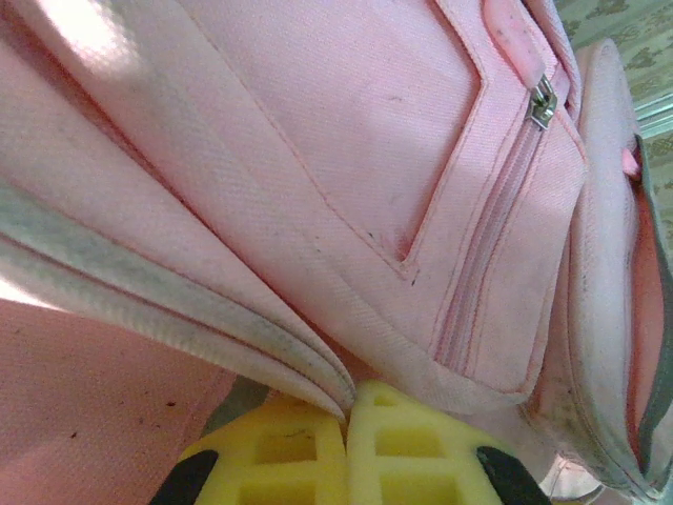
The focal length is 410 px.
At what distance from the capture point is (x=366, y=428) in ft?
0.229

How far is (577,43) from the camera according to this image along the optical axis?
1.743ft

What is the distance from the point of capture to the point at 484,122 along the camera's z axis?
0.130 m

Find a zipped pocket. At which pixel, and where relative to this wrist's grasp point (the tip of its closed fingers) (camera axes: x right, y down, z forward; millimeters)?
(494,242), offset (45, -38, 31)

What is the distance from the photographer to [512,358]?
0.392 feet

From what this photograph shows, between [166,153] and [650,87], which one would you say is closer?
[166,153]

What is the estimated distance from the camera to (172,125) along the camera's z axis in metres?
0.062

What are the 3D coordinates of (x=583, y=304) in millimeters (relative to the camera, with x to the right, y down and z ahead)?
(81, 17, 135)

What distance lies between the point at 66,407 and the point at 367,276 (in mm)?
62

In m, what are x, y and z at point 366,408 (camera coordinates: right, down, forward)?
(0.005, 0.029, 0.076)

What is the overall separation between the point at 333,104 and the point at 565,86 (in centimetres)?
11.3

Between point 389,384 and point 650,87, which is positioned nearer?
point 389,384

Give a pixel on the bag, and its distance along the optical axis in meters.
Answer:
(317, 158), 0.095 meters

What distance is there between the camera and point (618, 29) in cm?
51.5

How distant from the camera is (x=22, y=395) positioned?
6.7 cm

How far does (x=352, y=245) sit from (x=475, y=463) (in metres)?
0.049

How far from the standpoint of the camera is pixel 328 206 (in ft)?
0.296

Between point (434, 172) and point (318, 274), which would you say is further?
point (434, 172)
